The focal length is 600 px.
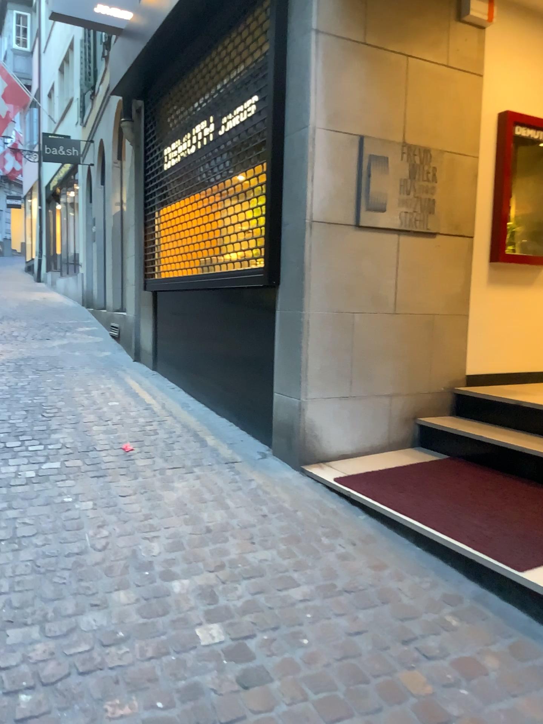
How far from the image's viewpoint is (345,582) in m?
2.25

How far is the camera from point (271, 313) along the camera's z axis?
3.72 m

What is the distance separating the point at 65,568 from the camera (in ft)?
7.46

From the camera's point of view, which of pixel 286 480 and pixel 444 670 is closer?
pixel 444 670

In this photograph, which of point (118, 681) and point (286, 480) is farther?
point (286, 480)

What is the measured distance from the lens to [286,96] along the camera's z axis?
346cm

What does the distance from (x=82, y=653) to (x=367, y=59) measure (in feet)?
10.7

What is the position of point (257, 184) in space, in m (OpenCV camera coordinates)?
(-0.08, -1.06, 3.73)

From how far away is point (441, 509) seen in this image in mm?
2691

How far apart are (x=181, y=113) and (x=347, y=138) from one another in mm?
2066

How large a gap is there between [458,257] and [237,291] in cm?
147

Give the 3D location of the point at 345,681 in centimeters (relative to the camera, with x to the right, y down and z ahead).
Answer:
(21, 94, 173)

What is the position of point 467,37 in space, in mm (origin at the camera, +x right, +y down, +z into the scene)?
(1225, -1980, 3738)

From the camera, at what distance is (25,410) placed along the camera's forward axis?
4316 millimetres

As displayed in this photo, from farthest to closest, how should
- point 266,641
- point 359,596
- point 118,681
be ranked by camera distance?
point 359,596 → point 266,641 → point 118,681

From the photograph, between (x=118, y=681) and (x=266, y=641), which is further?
(x=266, y=641)

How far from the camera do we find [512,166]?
163 inches

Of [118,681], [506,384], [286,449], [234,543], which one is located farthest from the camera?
[506,384]

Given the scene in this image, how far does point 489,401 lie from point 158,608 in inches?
97.9

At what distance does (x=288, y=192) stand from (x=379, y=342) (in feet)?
3.43

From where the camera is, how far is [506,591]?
218cm

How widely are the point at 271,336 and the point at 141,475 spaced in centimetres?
112

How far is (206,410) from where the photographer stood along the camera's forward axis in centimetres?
466
